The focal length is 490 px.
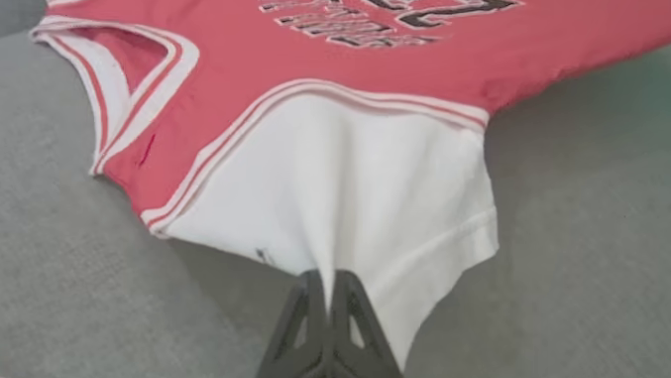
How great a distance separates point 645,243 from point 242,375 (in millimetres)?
228

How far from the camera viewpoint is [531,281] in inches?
9.18

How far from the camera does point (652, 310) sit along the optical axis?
0.24m

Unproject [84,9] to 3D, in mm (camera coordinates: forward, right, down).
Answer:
(313, -158, -113)

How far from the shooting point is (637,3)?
11.97 inches

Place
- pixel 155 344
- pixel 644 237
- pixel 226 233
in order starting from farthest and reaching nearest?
pixel 644 237
pixel 155 344
pixel 226 233

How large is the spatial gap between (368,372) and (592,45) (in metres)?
0.26

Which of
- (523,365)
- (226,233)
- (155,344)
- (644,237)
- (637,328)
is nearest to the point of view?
(226,233)

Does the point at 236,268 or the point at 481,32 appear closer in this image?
the point at 236,268

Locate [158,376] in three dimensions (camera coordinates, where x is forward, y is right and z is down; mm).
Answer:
(175, -68, 71)

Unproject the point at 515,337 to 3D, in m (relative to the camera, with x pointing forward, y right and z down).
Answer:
(0.214, 0.082, 0.067)

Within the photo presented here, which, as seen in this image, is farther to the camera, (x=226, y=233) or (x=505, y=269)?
(x=505, y=269)

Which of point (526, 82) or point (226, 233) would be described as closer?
point (226, 233)

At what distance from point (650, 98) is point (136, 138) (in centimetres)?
34.3

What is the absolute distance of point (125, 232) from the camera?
21.2 centimetres

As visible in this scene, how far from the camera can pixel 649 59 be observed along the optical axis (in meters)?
0.39

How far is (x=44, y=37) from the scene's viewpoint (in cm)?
29.9

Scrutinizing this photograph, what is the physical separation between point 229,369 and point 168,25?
21.4 cm

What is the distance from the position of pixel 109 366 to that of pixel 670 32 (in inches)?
13.02

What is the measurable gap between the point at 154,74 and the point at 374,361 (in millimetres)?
225

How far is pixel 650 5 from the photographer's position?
300 mm

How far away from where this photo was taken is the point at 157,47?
0.932 ft

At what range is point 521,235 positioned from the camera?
0.814 feet
